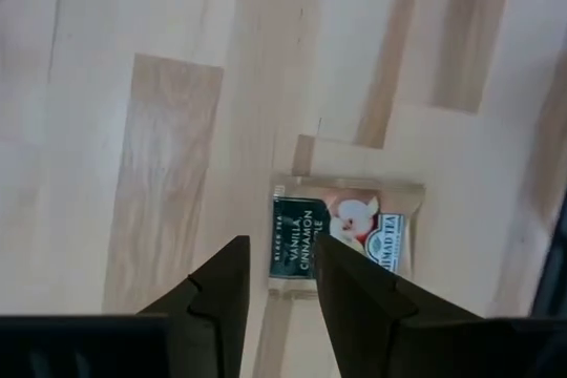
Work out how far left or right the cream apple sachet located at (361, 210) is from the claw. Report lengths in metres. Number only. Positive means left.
-0.046
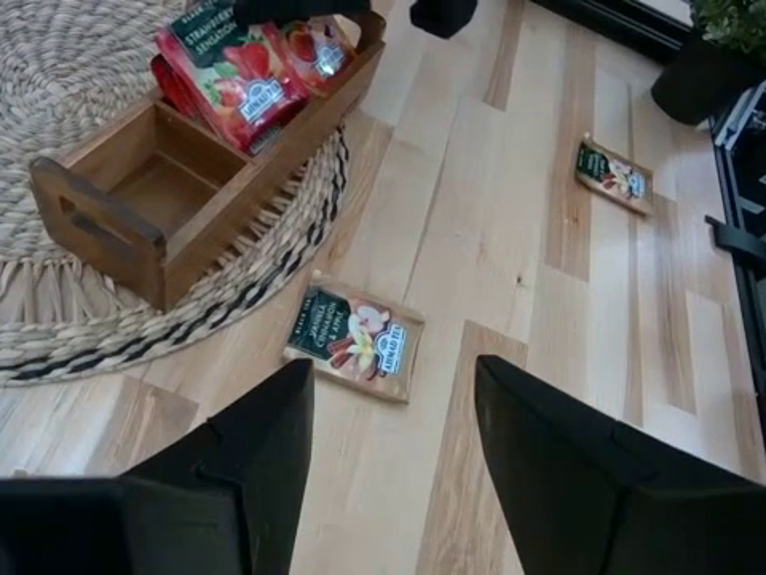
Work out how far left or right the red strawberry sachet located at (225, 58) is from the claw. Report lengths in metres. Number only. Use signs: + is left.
0.082
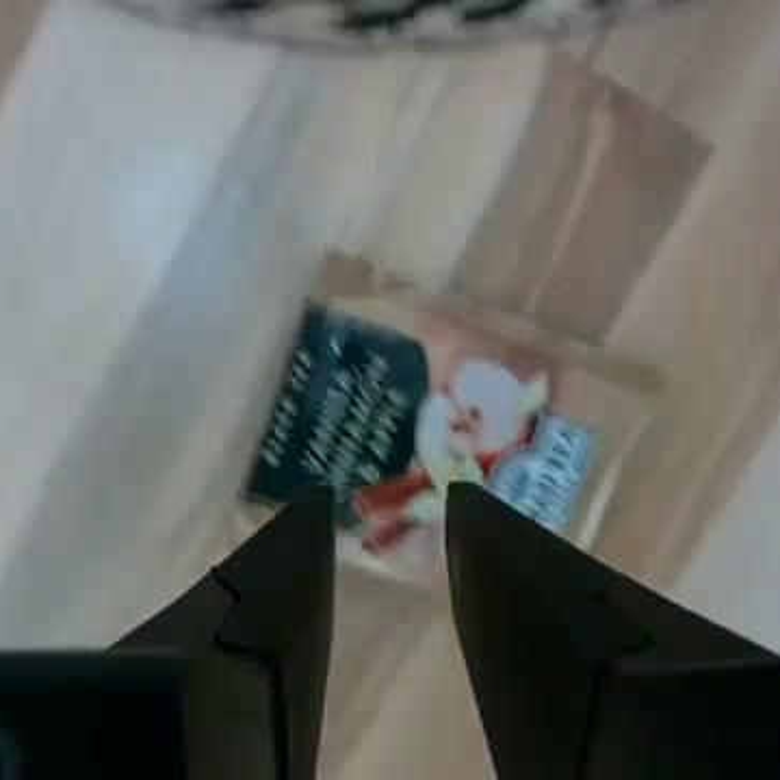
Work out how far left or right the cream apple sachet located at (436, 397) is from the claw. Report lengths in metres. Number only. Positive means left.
-0.012
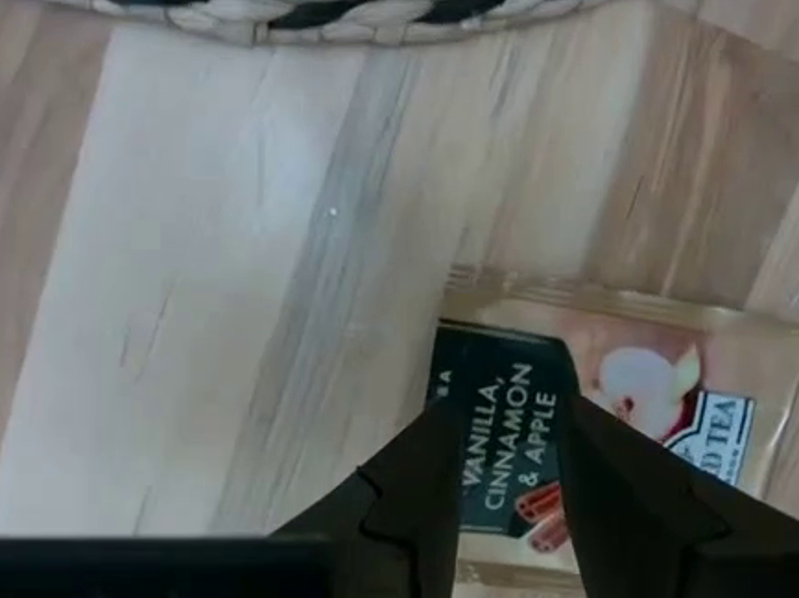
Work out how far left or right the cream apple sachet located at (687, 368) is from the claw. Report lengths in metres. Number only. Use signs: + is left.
-0.037
